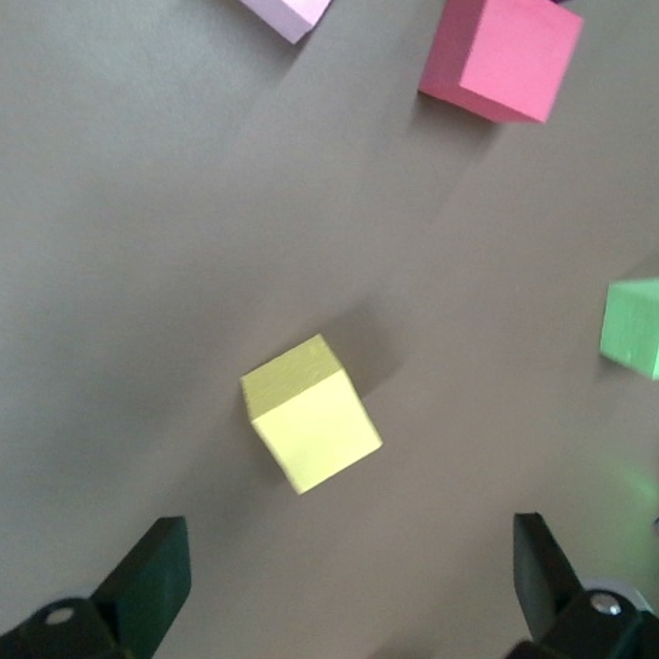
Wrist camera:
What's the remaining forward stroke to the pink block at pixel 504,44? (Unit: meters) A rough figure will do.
Approx. 0.15 meters
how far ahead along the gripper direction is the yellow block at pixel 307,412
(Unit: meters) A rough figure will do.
Approx. 0.16 meters
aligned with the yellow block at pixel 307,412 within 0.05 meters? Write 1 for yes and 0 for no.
1
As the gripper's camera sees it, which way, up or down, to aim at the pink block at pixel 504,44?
Up
